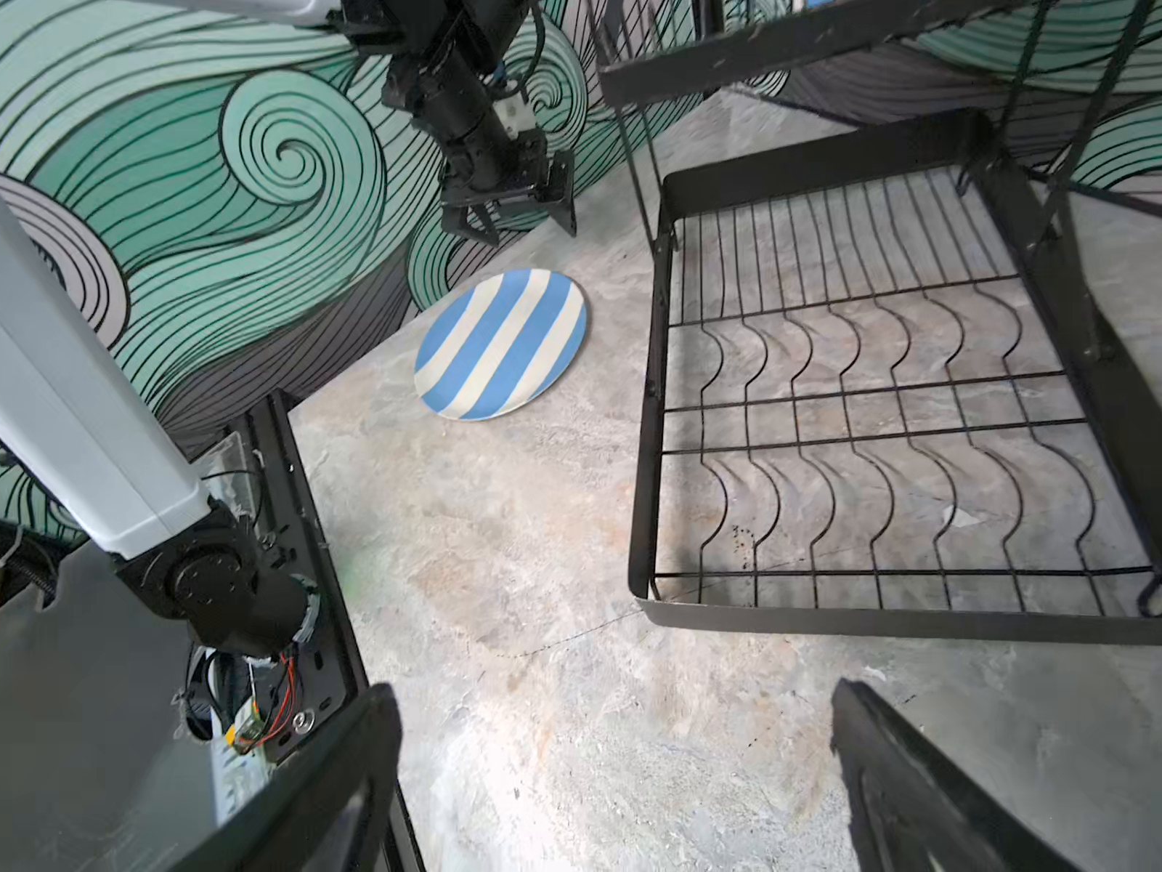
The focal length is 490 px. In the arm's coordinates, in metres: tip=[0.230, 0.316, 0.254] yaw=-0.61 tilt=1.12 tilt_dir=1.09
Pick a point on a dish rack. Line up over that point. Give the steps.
Dish rack: pixel (915, 461)
Spot straight below the gripper: (715, 785)
Offset right in the image ≈ 0.158 m
Offset up in the image ≈ 0.170 m
Image right, in the arm's axes = (cos(yaw), sin(yaw)) = (cos(-0.61), sin(-0.61)) = (0.820, -0.573)
Image up, in the arm's axes = (-sin(yaw), cos(yaw)) = (0.573, 0.820)
Move = offset right × image right + offset up × image up = 0.158 × (0.820, -0.573) + 0.170 × (0.573, 0.820) = (0.227, 0.049) m
Target = tip + move = (0.230, 0.316) + (0.227, 0.049) = (0.457, 0.365) m
Distance to move = √(0.227² + 0.049²) = 0.232 m
Already lined up (within 0.02 m)? 0.232 ≥ 0.02, so no
